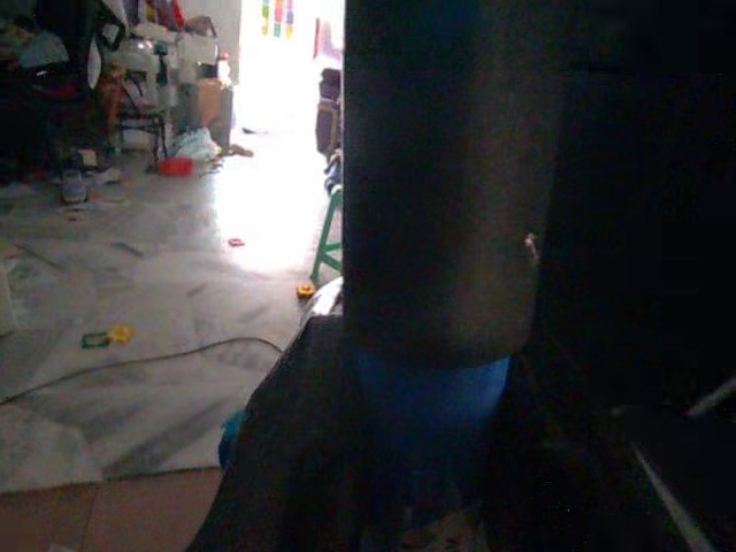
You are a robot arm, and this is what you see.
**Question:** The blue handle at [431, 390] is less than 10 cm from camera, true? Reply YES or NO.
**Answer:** YES.

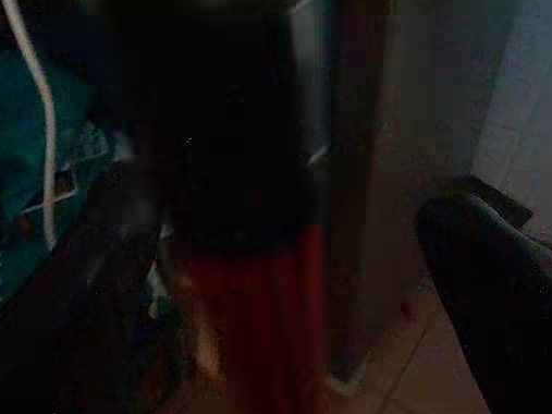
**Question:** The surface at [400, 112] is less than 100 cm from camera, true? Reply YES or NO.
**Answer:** YES.

